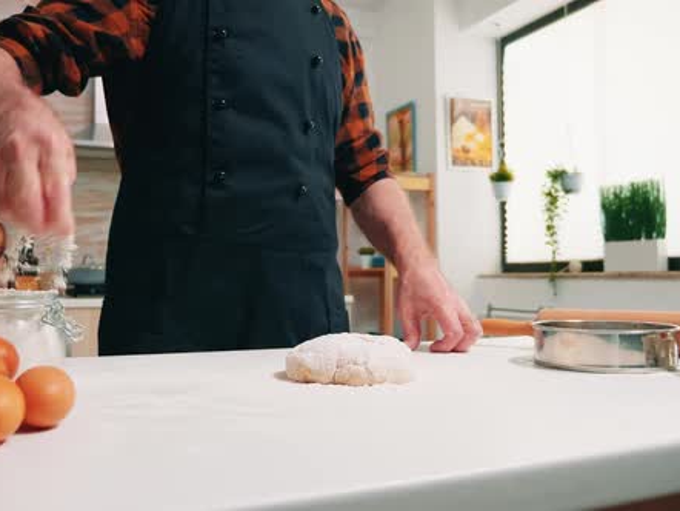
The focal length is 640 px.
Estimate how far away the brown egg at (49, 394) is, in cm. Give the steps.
Edges: (45, 365), (45, 429)
Real size ≈ 4.4 cm
Size in the image = 429 - 365 = 64 px
Depth = focal length · real size / size in the image = 640 · 4.4 / 64 = 44.0 cm
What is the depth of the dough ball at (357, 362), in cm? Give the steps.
Edges: (285, 359), (412, 359)
Real size ≈ 13.0 cm
Size in the image = 412 - 285 = 127 px
Depth = focal length · real size / size in the image = 640 · 13.0 / 127 = 65.5 cm
